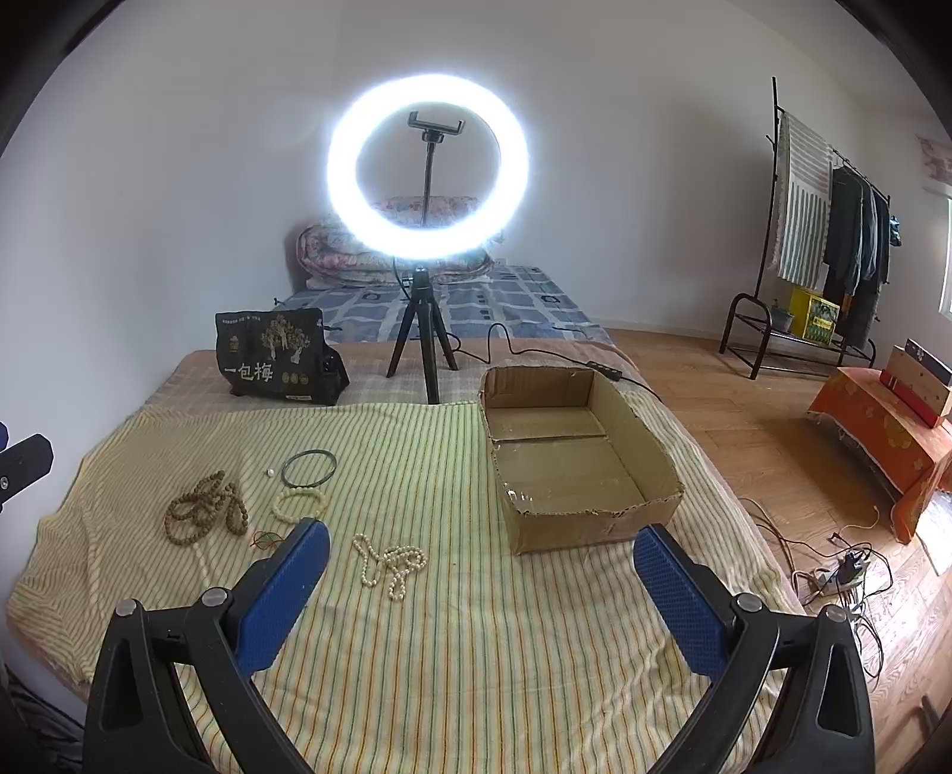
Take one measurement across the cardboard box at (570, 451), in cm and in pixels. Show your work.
Actual span ≈ 18.3 cm
Edge pixels: (494, 467), (653, 434)
Span in the image = √((653 − 494)² + (467 − 434)²) = 162 px
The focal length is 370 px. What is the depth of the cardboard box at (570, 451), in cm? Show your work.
Depth = focal length × actual span / span in the image = 370 × 18.3 / 162 = 41.8 cm
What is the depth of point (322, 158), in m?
1.22
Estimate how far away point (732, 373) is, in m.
1.49
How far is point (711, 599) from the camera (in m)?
0.06
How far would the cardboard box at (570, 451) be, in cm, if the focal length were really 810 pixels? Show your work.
Depth = focal length × actual span / span in the image = 810 × 18.3 / 162 = 91.5 cm
